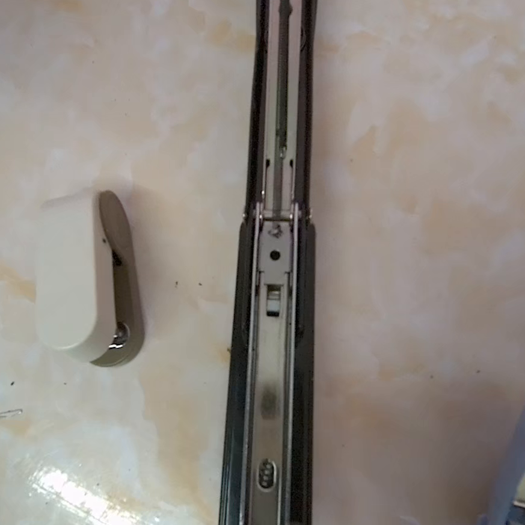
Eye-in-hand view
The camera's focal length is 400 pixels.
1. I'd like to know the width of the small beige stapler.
approximately 3.9 centimeters
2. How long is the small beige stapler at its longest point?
approximately 6.0 centimeters
